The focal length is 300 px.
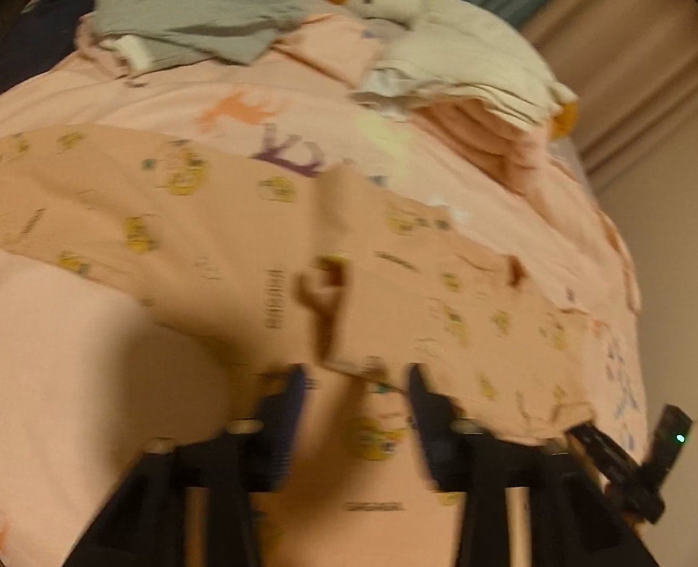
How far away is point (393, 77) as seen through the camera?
29.8 cm

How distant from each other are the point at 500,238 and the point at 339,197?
0.695 feet

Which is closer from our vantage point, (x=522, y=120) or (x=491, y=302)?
(x=491, y=302)

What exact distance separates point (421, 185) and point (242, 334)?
22.0 cm

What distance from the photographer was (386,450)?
139mm

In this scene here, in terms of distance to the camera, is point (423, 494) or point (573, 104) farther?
point (573, 104)

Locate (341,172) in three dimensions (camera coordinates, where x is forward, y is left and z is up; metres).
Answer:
(0.199, 0.006, 0.078)

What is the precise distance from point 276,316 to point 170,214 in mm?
89

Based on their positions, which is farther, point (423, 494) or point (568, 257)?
point (568, 257)

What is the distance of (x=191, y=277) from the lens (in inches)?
5.46

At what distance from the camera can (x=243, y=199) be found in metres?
0.176

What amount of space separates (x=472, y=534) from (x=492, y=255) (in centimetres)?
28.0

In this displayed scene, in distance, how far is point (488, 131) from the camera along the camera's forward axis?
12.84 inches

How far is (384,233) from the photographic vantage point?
0.212 meters

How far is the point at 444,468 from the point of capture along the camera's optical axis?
0.065 metres

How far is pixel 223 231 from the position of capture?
0.526 feet

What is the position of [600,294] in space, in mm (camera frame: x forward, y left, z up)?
(438, -507, -16)

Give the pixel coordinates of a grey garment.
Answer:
[195, 18]
